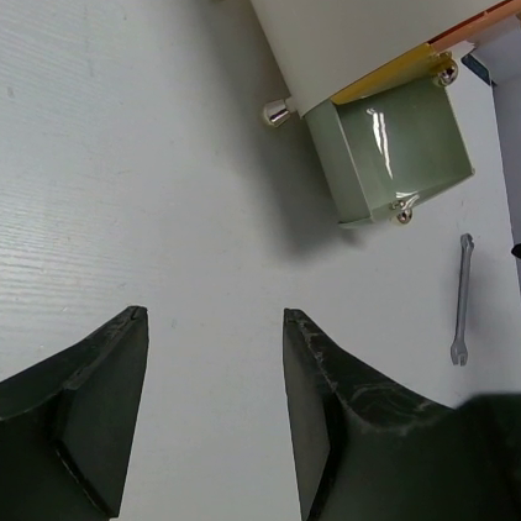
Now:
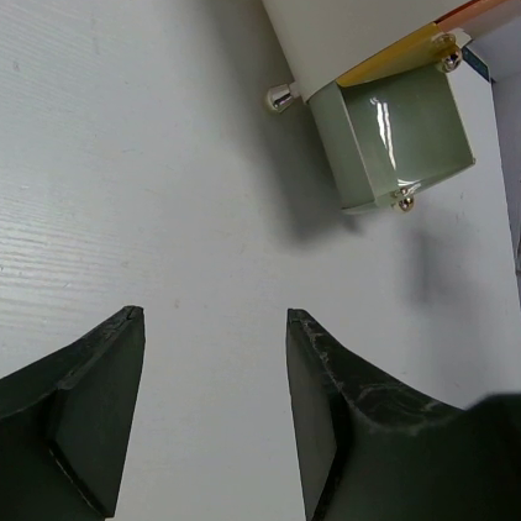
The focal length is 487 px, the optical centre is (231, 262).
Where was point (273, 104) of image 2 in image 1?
[269, 119]
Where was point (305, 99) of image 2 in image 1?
[301, 114]
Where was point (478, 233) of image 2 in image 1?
[479, 240]
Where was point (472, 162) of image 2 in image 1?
[471, 173]
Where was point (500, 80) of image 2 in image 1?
[501, 83]
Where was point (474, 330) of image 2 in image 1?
[476, 337]
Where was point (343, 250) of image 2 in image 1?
[342, 262]
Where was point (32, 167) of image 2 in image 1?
[28, 192]
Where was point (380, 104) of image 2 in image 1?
[377, 114]
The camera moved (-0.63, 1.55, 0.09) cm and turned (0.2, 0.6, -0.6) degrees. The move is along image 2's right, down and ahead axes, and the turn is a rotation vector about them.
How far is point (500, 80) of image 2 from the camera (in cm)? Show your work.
Match in image 1: (501, 83)
Lens distortion: small
With the camera's turn undone = (501, 83) rotated by (-0.2, -0.6, 0.6) degrees = (496, 89)
Shift in y = 89 - 80 = 9 px, too small to triangulate
Estimated depth: about 89.6 cm
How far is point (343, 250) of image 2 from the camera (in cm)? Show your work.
Match in image 1: (342, 262)
Lens distortion: small
With the camera's turn undone = (342, 262) rotated by (-0.2, -0.6, 0.6) degrees = (337, 265)
Shift in y = 265 - 250 = 15 px
Pixels from centre = 265 - 262 = 3 px
Depth = (focal length * move down - pixels from centre * move ahead) / shift = (487 * 1.55 - 3 * 0.09) / 15 = (754.85 - 0.27) / 15 = 754.58 / 15 = 50.3 cm
